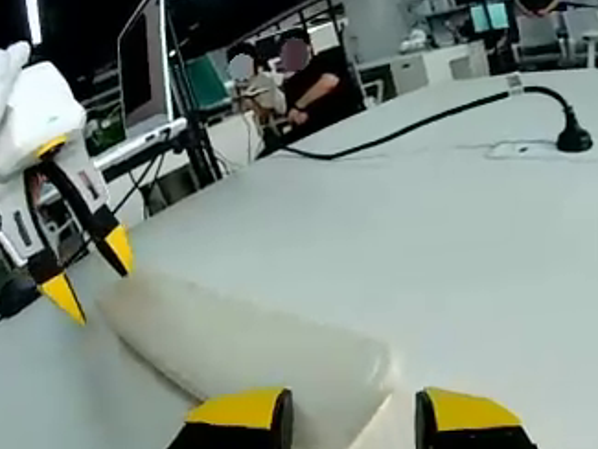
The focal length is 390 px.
Is the surface at x=243, y=379 in excess of 30 cm from the lens?
=> no
Depth order question: does the surface at x=317, y=236 come after the surface at x=464, y=345 going away from the camera?
=> yes
What's the distance from my viewpoint to the surface at x=477, y=335?
=> about 15.9 cm
From the surface at x=547, y=223, how far is the surface at x=317, y=236?
=> about 17.8 cm
Could you estimate how far the surface at x=335, y=35 is from the camera?
=> about 513.1 cm
In this image, which is closer: the surface at x=131, y=116 or the surface at x=547, y=223?
=> the surface at x=547, y=223
Between the surface at x=464, y=345 and the surface at x=477, y=335, how far is it?
=> about 0.8 cm
